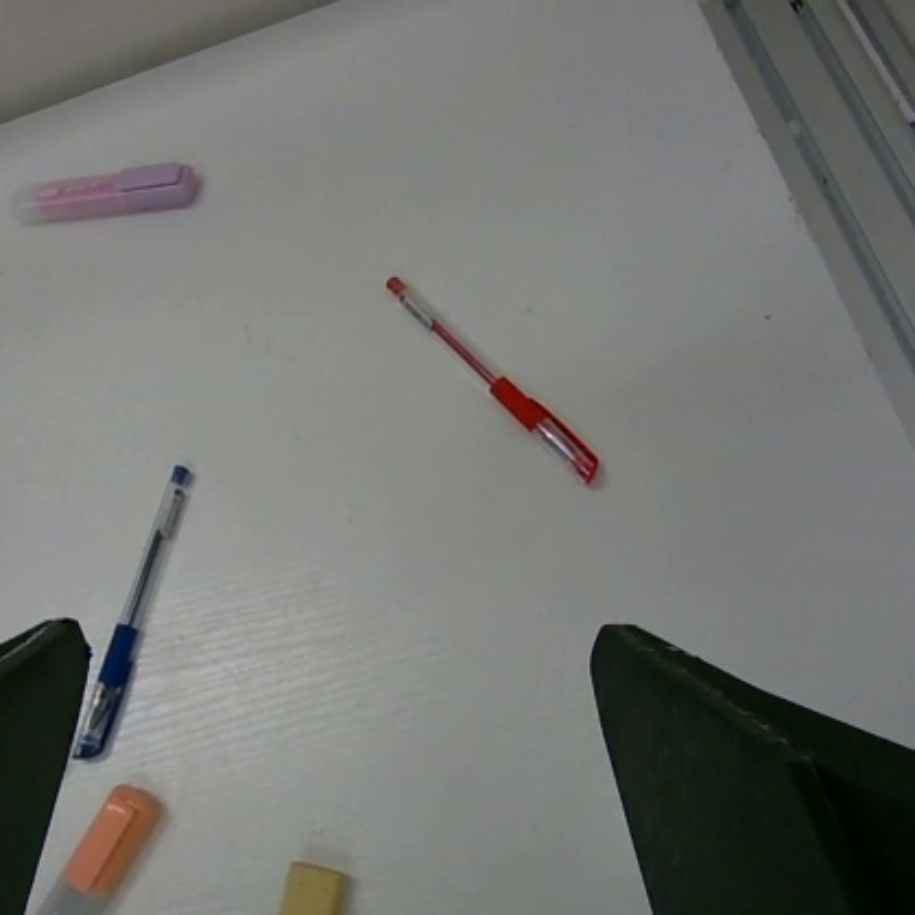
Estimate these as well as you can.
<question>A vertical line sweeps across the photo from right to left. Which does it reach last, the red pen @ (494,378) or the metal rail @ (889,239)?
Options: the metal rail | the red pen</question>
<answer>the red pen</answer>
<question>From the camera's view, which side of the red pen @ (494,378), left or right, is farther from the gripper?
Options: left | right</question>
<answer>right</answer>
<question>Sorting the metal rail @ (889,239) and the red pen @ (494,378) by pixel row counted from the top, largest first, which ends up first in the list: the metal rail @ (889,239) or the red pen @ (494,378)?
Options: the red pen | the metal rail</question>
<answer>the red pen</answer>
